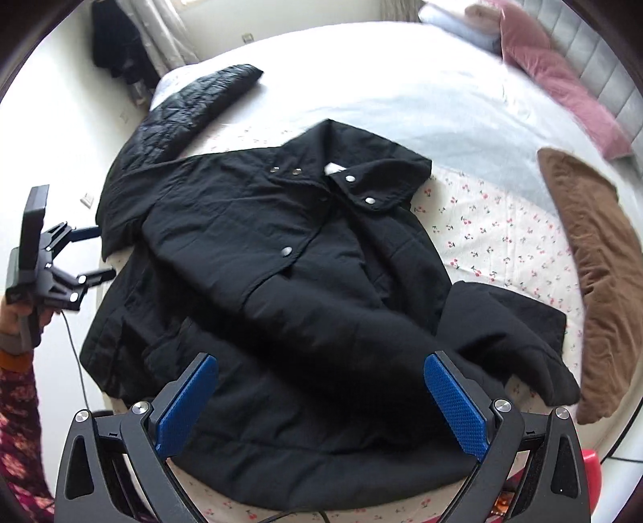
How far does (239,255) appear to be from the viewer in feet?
0.924

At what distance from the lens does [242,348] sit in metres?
0.257

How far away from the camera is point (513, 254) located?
0.969 feet

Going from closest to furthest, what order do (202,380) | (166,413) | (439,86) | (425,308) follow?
1. (166,413)
2. (202,380)
3. (425,308)
4. (439,86)

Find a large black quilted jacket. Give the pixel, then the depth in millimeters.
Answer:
[305,290], 237 millimeters

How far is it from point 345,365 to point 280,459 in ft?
0.400

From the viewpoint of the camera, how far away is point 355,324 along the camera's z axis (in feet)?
0.681

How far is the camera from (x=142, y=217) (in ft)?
1.171

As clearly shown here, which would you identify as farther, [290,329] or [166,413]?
[290,329]

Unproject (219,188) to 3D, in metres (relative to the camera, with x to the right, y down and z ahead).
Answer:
(-0.159, -0.147, 0.348)

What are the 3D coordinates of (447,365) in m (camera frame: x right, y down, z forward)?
(0.055, 0.036, 0.094)

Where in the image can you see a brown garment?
(595, 265)

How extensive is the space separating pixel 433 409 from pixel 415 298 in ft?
0.399

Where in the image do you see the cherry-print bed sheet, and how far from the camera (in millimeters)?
(494,225), 313 millimeters

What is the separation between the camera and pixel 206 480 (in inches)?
7.37

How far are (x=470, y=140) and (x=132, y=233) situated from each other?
68.0 centimetres

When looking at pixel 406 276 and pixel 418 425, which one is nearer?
pixel 418 425

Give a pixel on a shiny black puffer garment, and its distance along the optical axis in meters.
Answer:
(193, 109), 0.466 meters

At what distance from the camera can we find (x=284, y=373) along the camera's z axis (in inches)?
9.71

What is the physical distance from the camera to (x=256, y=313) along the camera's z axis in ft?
0.754

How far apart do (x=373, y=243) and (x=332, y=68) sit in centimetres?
61.9
